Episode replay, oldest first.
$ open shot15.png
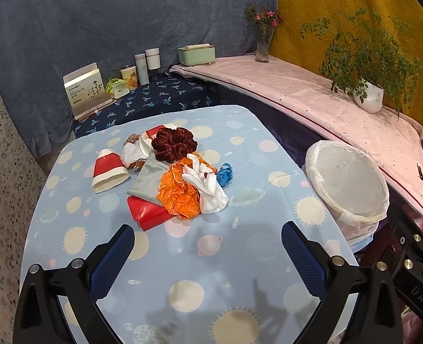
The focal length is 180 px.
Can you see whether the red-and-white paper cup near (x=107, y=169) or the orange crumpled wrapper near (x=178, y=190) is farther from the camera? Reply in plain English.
The farther one is the red-and-white paper cup.

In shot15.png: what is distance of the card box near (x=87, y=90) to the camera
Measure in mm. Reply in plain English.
I'd estimate 711mm.

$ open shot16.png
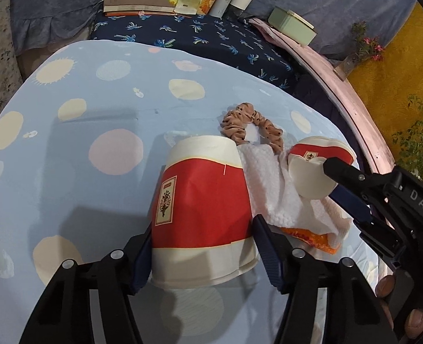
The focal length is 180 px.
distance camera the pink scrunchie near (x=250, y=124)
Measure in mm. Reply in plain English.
The camera is 206mm from the pink scrunchie near (x=250, y=124).

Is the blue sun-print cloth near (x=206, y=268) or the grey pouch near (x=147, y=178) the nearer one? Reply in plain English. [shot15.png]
The blue sun-print cloth is the nearer one.

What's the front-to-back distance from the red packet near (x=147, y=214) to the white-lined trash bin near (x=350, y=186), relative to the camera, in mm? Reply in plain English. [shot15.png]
Just about 158mm.

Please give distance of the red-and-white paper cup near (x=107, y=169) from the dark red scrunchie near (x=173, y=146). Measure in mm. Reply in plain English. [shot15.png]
approx 154mm

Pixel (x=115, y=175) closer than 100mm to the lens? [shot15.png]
No.

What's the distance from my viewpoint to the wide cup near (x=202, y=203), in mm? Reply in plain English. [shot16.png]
Its depth is about 94mm.

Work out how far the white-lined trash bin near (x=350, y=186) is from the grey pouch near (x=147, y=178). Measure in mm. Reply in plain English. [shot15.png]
roughly 554mm

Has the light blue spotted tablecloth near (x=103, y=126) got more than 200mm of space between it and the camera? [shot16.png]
No.

